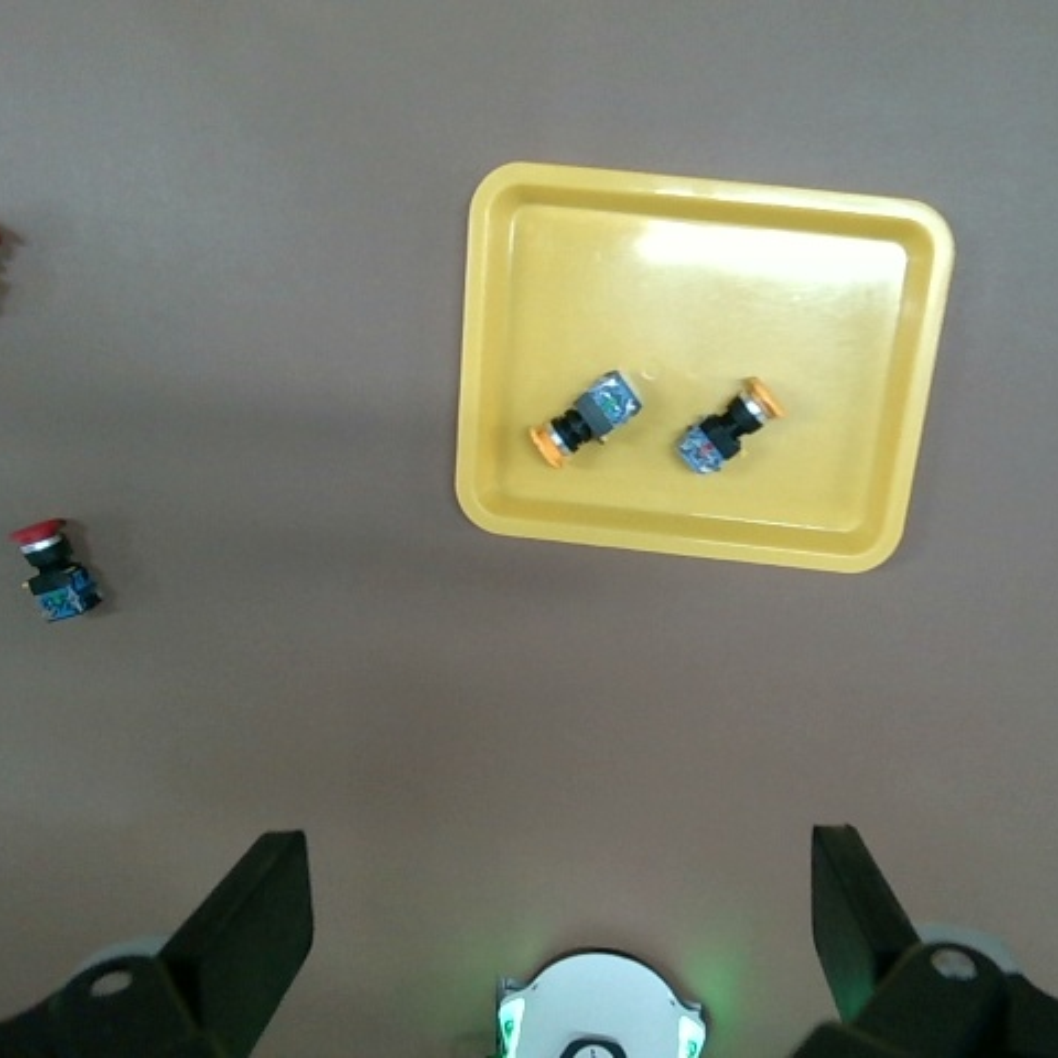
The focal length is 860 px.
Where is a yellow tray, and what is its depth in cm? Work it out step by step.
Pixel: (790, 287)
Opposite edges: (463, 342), (928, 392)
Span in the image = √((928 − 463)² + (392 − 342)²) = 468 px
Actual span ≈ 33.1 cm
Depth = focal length × actual span ÷ span in the image = 860 × 33.1 ÷ 468 = 60.8 cm
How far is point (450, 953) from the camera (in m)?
0.779
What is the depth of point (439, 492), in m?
0.670
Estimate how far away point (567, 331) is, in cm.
63.2
